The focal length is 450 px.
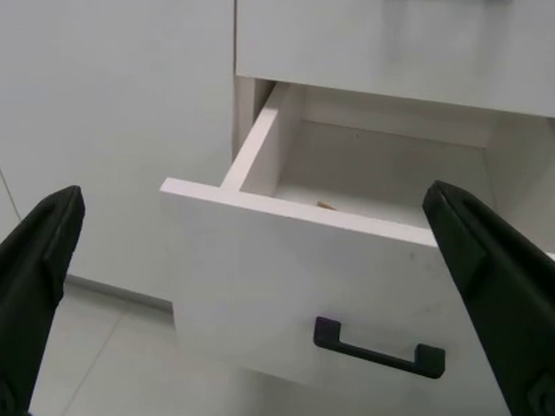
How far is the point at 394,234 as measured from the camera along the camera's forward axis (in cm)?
31.6

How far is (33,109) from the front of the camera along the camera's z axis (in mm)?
559

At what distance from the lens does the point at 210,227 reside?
0.34 meters

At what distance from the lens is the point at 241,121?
521mm

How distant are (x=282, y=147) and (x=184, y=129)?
0.12m

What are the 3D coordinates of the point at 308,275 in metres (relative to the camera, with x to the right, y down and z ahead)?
(0.022, 0.052, 0.350)

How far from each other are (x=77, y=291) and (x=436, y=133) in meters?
0.68

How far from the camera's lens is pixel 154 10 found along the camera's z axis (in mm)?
457

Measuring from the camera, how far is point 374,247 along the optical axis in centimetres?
32.2

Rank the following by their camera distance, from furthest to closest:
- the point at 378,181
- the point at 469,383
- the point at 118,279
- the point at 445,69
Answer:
the point at 118,279 → the point at 378,181 → the point at 445,69 → the point at 469,383

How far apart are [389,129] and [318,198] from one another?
0.19 metres

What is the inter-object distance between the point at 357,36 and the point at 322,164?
0.758 ft

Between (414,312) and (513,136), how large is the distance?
0.36 meters

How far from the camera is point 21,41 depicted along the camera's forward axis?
0.51m

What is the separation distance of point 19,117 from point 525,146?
63.1cm

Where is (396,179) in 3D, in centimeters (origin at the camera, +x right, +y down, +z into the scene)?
(15.8, -3.8, 63.9)

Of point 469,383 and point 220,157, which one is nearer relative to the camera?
point 469,383

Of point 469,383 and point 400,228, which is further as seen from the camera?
point 469,383

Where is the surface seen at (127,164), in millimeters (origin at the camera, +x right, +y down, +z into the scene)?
(-199, -58, 579)

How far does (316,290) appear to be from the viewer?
0.36m

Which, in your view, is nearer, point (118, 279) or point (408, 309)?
point (408, 309)

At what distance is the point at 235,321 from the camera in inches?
15.93

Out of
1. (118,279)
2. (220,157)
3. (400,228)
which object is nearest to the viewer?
(400,228)
